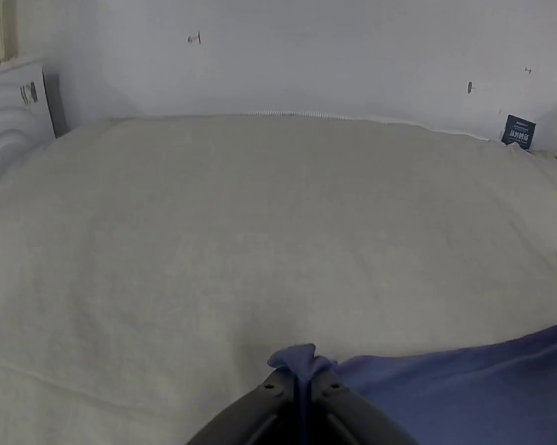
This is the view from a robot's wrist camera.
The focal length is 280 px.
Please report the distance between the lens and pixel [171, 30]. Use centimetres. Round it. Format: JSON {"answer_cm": 79}
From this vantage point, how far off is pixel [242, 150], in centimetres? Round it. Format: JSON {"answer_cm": 54}
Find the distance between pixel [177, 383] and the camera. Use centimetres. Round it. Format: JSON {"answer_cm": 18}
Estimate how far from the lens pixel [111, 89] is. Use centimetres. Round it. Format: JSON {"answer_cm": 91}
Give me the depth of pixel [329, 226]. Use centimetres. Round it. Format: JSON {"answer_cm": 33}
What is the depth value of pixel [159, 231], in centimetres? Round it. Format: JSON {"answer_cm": 33}
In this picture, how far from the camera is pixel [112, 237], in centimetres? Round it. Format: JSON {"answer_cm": 32}
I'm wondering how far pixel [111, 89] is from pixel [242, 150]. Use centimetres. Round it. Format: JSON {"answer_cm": 79}
